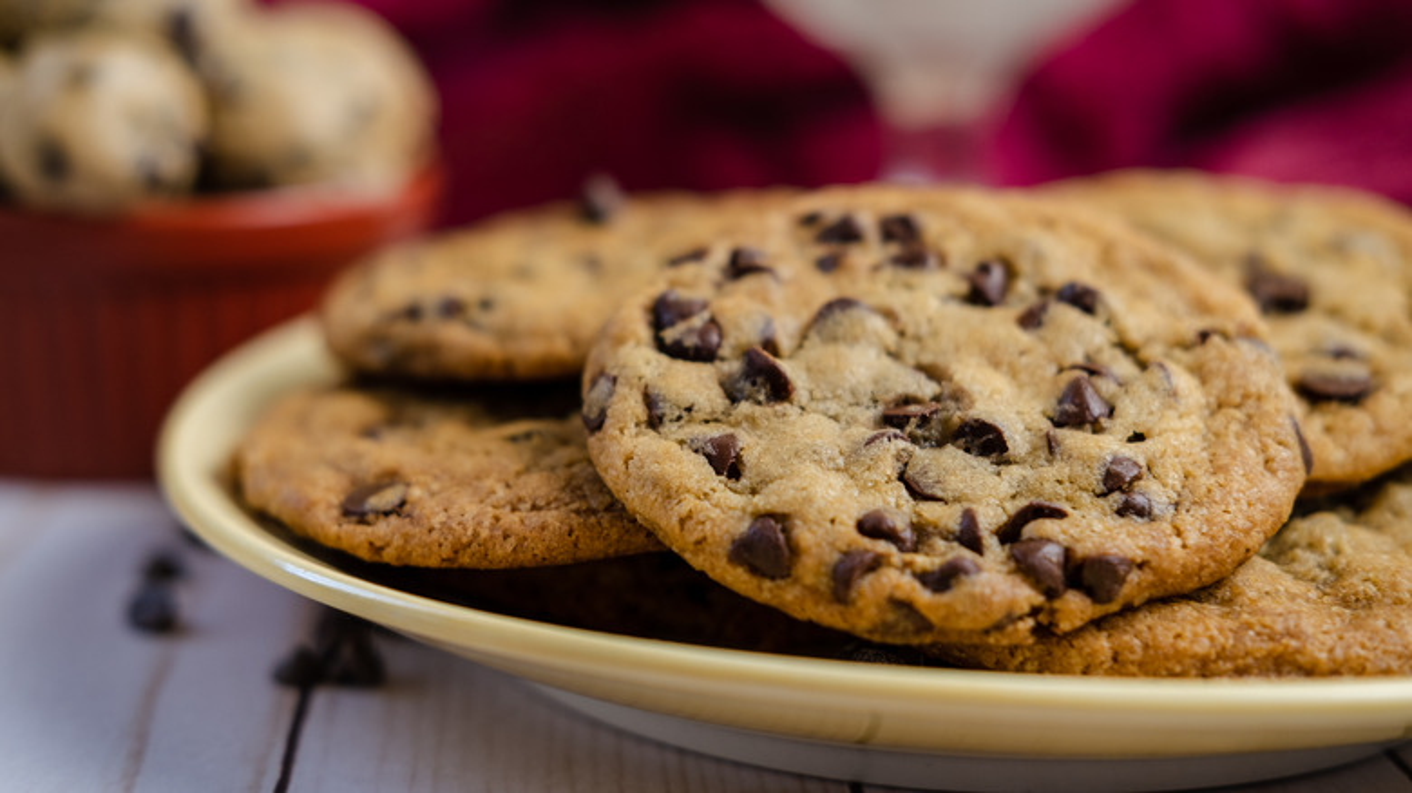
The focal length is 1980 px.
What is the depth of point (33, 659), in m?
0.269
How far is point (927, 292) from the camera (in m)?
0.251
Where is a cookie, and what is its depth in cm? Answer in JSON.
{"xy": [947, 415], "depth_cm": 23.2}
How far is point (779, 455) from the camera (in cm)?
22.5
